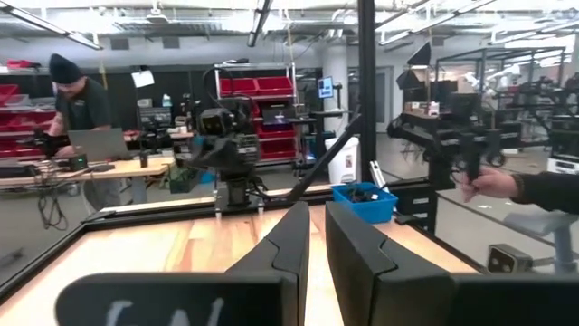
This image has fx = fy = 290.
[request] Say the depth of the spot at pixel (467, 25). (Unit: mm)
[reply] 4665
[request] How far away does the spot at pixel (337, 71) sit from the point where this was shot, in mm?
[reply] 4813
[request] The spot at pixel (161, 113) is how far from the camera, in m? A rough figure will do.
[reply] 3.80
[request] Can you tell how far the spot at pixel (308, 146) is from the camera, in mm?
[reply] 4280
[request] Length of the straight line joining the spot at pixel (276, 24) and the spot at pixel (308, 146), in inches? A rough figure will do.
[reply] 82
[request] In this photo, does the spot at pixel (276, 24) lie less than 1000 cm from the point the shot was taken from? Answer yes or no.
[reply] yes
